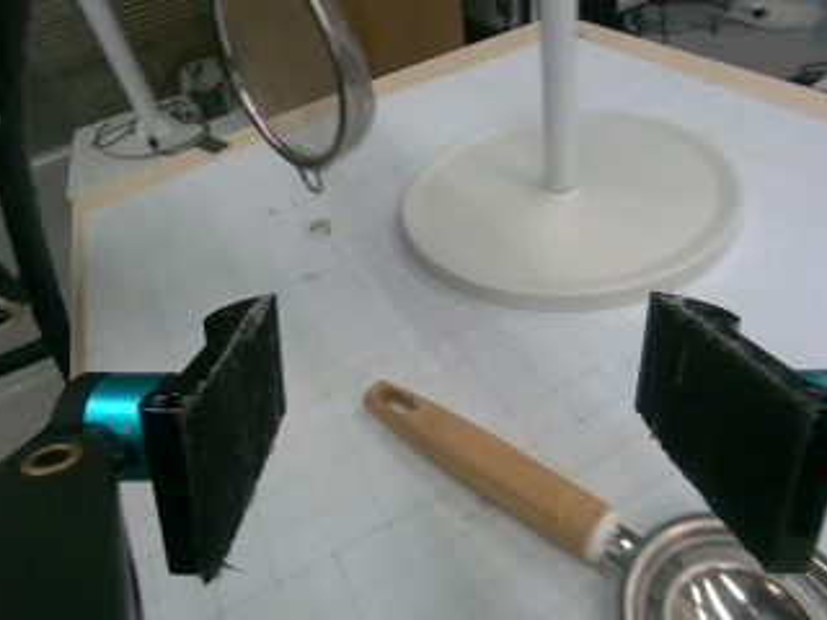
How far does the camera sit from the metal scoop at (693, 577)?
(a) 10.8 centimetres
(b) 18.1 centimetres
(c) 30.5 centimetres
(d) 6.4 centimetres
b
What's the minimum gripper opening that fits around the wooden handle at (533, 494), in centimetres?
2.1 centimetres
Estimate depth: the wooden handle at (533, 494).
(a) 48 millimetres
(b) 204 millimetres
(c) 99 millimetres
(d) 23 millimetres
b
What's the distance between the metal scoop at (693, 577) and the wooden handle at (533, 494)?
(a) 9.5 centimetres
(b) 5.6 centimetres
b
